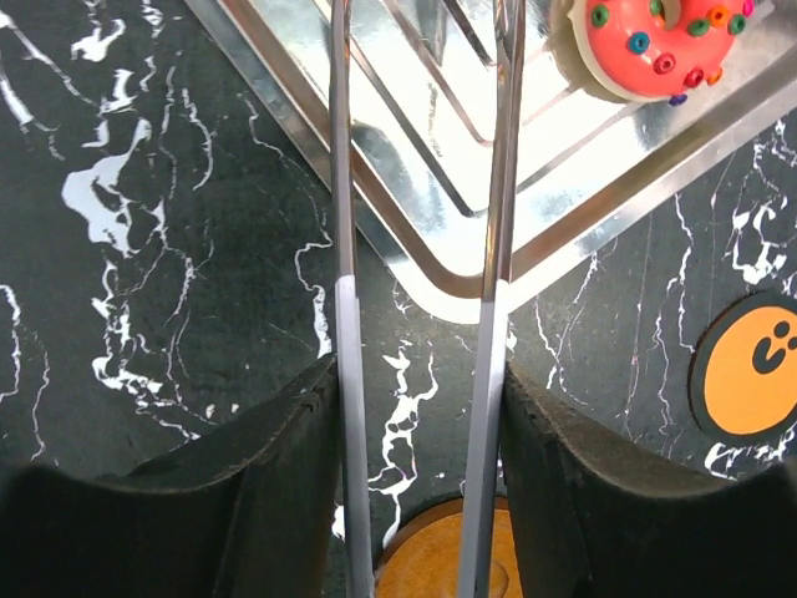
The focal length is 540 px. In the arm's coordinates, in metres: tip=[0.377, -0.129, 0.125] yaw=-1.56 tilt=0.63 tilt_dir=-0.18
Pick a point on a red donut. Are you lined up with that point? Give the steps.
Red donut: at (653, 42)
Going straight down, the gripper lands at: (390, 282)
Error right in the picture ~ 0.101 m
Error up in the picture ~ 0.101 m
Picture right, in the arm's axes = (cos(yaw), sin(yaw)) = (cos(-1.56), sin(-1.56)) = (0.011, -1.000)
Picture up, in the arm's axes = (-sin(yaw), cos(yaw)) = (1.000, 0.011)
Move = error right * picture right + error up * picture up = 0.101 * (0.011, -1.000) + 0.101 * (1.000, 0.011) = (0.102, -0.100) m
Target = tip + move = (0.377, -0.129) + (0.102, -0.100) = (0.479, -0.229) m
Distance to move = sqrt(0.102**2 + (-0.100)**2) = 0.143 m
Lined up (within 0.02 m)? 0.143 >= 0.02, so no
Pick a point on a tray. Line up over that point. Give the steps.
Tray: at (612, 155)
Going straight down, the gripper lands at: (390, 282)
Error right in the picture ~ 0.103 m
Error up in the picture ~ 0.059 m
Picture right, in the arm's axes = (cos(yaw), sin(yaw)) = (cos(-1.56), sin(-1.56)) = (0.011, -1.000)
Picture up, in the arm's axes = (-sin(yaw), cos(yaw)) = (1.000, 0.011)
Move = error right * picture right + error up * picture up = 0.103 * (0.011, -1.000) + 0.059 * (1.000, 0.011) = (0.060, -0.102) m
Target = tip + move = (0.377, -0.129) + (0.060, -0.102) = (0.437, -0.231) m
Distance to move = sqrt(0.060**2 + (-0.102)**2) = 0.118 m
Lined up to begin with (within 0.02 m)? 0.118 >= 0.02, so no
